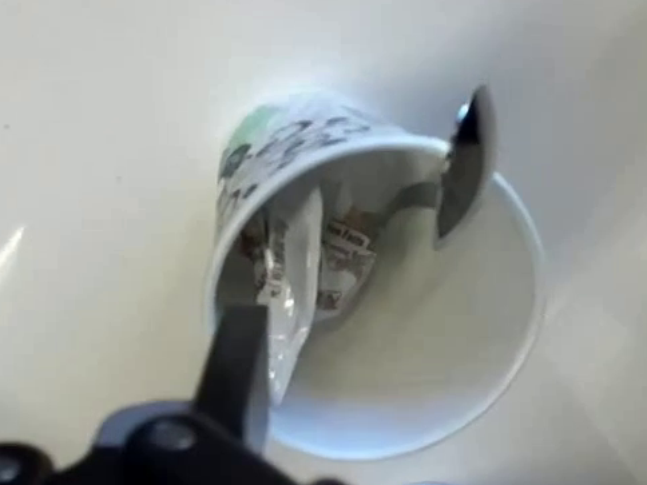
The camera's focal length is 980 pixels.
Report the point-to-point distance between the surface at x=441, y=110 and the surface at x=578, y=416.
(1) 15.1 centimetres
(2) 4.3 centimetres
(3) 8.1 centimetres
(1) 15.1 centimetres
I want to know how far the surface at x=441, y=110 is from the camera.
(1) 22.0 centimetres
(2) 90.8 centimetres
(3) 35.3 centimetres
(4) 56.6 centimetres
(3) 35.3 centimetres
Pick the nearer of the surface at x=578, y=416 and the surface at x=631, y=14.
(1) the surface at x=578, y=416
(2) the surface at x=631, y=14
(2) the surface at x=631, y=14
